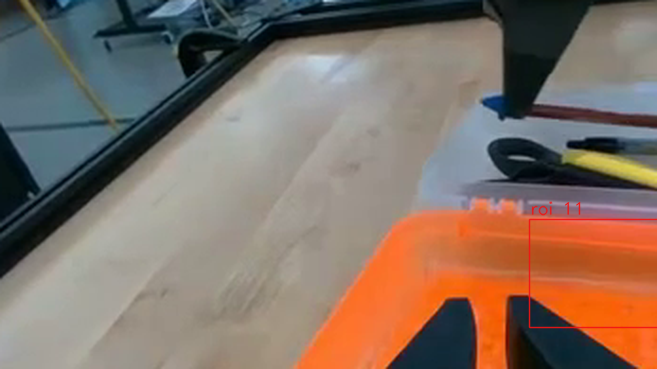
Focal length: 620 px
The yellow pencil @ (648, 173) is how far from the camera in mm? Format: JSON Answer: {"estimate_mm": 291}
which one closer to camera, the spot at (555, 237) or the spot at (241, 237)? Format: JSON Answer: {"estimate": "spot at (555, 237)"}
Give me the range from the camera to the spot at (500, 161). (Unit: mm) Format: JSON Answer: {"estimate_mm": 346}
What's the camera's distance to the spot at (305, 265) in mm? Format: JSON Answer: {"estimate_mm": 346}
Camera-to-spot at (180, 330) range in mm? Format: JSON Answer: {"estimate_mm": 328}
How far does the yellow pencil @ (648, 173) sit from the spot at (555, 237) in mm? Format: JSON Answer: {"estimate_mm": 74}
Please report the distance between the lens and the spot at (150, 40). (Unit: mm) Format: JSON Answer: {"estimate_mm": 4244}
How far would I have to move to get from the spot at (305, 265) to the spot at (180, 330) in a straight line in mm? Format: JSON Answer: {"estimate_mm": 72}
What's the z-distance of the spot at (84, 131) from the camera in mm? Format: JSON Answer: {"estimate_mm": 3090}
